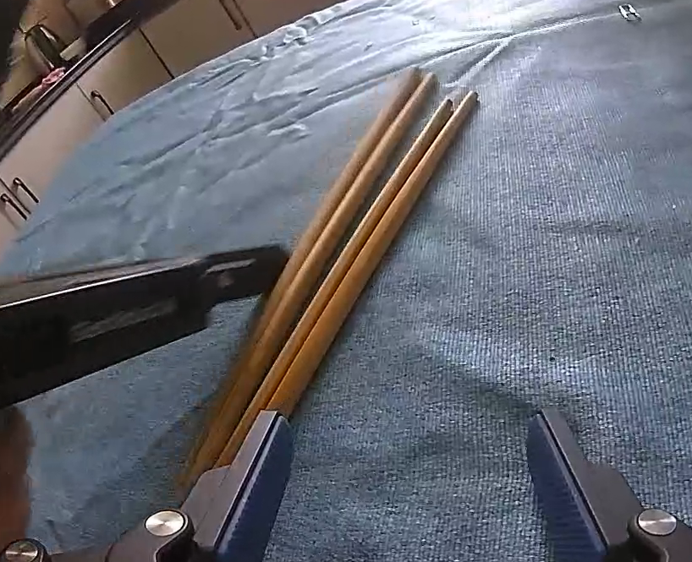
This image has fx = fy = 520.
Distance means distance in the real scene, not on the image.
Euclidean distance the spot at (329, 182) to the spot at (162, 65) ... 1629 mm
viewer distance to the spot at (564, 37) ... 244 mm
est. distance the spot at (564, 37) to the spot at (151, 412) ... 276 mm
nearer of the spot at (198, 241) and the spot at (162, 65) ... the spot at (198, 241)
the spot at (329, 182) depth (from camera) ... 244 mm
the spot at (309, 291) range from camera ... 192 mm
